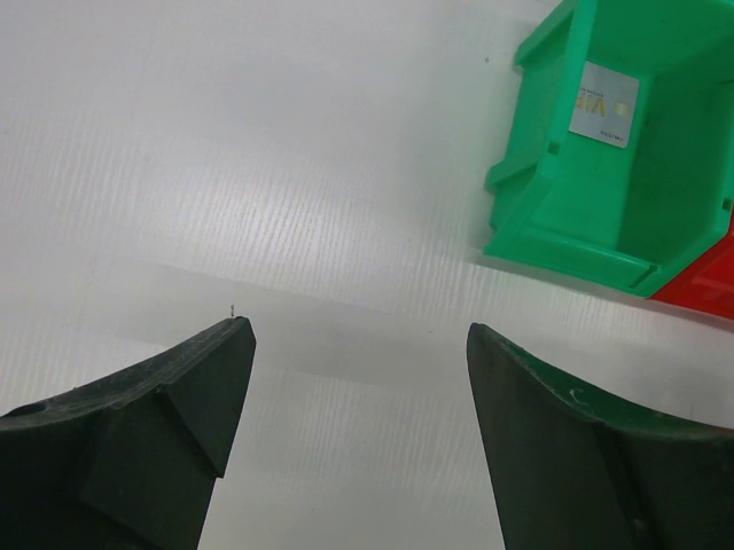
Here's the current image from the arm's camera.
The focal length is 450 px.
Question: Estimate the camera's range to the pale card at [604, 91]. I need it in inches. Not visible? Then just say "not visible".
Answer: 12.8

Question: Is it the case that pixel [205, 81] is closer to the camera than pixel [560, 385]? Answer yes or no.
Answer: no

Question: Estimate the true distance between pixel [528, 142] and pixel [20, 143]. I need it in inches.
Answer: 12.1

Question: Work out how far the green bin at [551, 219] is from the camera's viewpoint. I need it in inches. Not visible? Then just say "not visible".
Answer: 12.5

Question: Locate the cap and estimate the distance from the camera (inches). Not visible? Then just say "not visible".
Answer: not visible

